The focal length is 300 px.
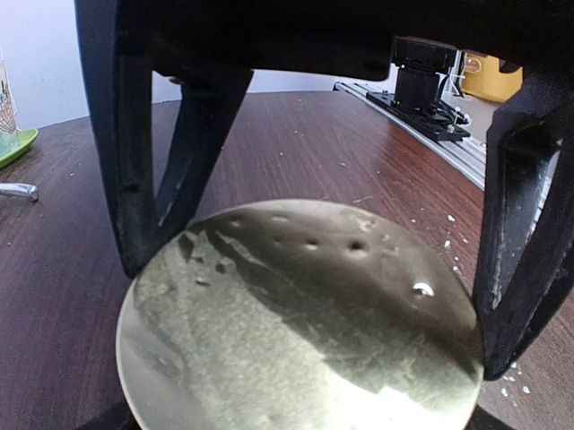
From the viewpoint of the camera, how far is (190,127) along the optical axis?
89 millimetres

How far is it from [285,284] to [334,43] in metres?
0.067

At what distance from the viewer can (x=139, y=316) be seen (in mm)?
56

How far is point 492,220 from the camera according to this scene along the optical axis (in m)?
0.063

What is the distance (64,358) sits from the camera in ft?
0.340

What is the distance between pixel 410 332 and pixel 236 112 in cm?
8.5

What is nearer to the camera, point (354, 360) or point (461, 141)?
point (354, 360)

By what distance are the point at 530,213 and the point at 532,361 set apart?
104 mm

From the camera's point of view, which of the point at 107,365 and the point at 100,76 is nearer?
the point at 100,76

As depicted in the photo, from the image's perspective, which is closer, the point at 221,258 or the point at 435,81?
the point at 221,258

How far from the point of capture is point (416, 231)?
0.189 metres

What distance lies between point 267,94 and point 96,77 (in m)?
0.457

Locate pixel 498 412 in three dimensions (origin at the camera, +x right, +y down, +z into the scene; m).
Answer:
(0.087, 0.080, 0.091)

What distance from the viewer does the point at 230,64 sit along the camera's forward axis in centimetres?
8.8

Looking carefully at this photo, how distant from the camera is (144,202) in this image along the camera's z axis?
0.066 metres

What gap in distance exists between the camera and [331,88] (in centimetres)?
55.7

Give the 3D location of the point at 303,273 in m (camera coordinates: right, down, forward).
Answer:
(0.002, 0.011, 0.067)

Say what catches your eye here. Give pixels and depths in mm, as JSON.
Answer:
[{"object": "round gold tin", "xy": [296, 340], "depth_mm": 54}]
